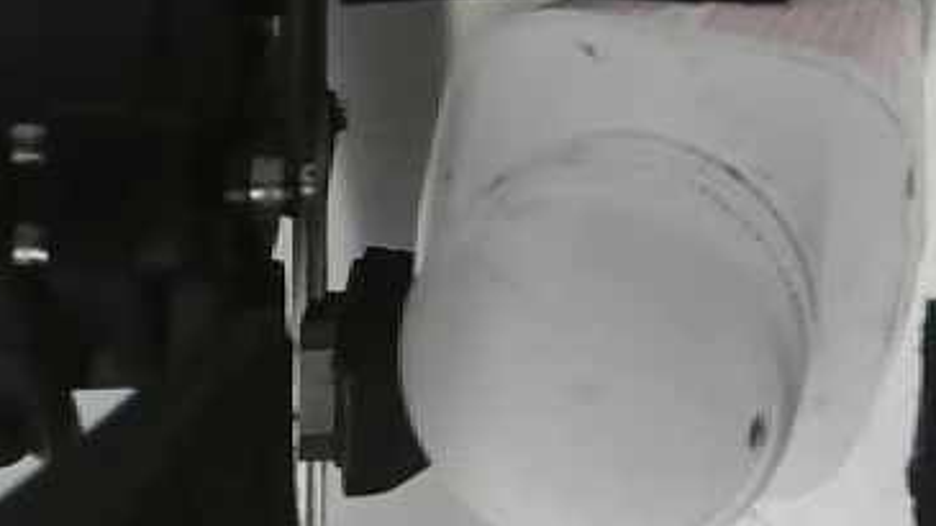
Which side of the bottle near x=844, y=114 is the midpoint between the bottle near x=844, y=114 and the cap near x=614, y=347, left or right?
A: left
B: right
A: left
A bar sliding in from the left side of the image would reach which one last, the cap near x=614, y=347 or the bottle near x=844, y=114?
A: the bottle
B: the cap
A: the bottle
